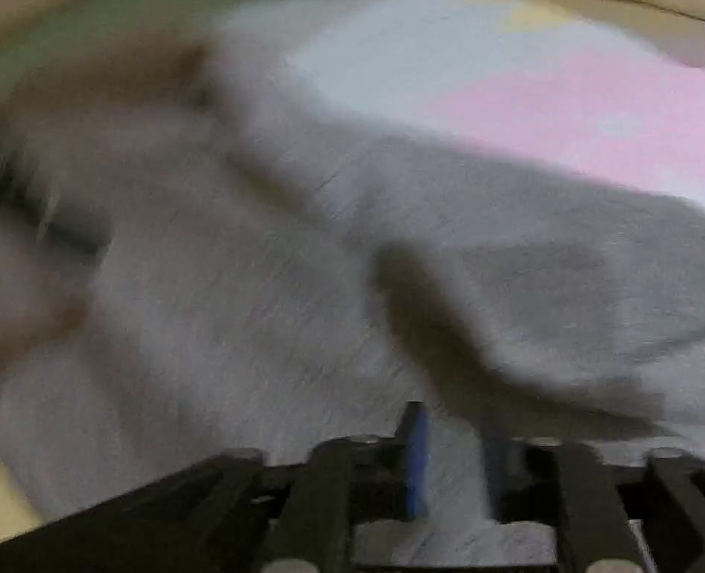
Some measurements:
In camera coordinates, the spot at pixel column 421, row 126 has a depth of 12 in.
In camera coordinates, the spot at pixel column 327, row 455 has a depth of 4 in.
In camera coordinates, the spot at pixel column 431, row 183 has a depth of 11 in.
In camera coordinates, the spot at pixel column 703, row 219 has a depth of 9 in.
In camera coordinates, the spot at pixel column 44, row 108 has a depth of 18 in.
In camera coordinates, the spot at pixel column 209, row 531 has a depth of 3 in.
